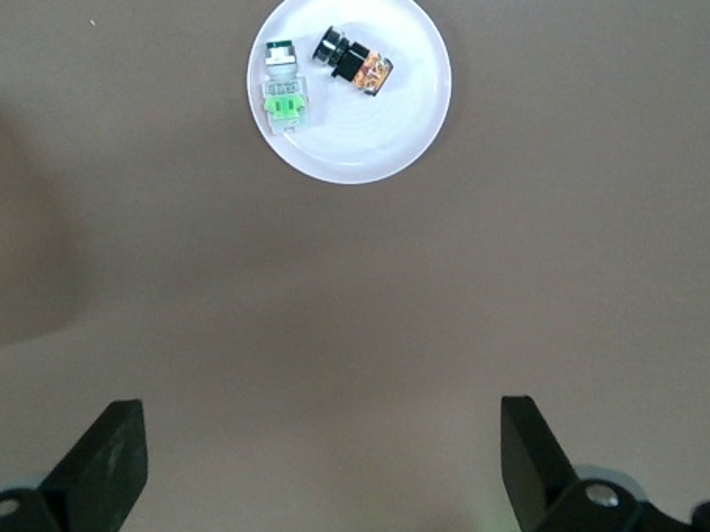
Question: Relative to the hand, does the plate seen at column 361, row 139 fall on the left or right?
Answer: Right.

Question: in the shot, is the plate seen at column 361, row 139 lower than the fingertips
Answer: No.

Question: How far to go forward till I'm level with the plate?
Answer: 0.416 m.

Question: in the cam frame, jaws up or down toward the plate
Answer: Up.

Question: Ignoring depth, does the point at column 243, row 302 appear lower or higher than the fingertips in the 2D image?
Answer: Higher.

